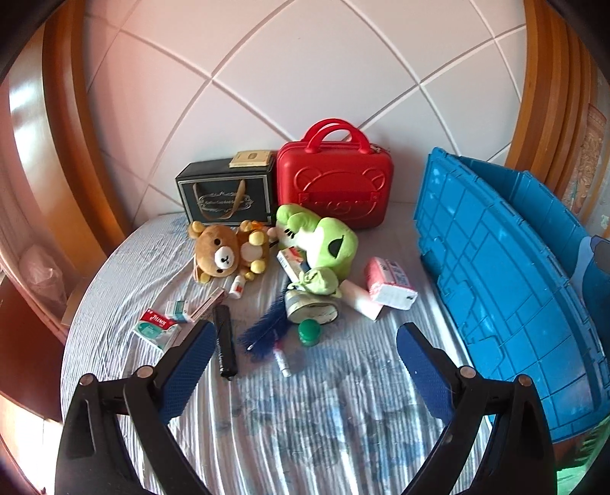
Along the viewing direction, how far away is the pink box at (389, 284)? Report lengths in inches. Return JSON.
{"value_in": 16.4}
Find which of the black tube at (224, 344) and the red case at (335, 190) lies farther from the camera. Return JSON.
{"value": "red case"}
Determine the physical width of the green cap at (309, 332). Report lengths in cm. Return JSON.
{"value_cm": 4.2}
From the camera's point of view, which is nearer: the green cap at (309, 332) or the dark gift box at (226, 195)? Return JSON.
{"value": "green cap"}
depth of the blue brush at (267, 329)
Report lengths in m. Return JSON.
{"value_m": 0.434}
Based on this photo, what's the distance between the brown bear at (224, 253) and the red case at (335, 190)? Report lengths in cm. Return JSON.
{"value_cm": 29.9}
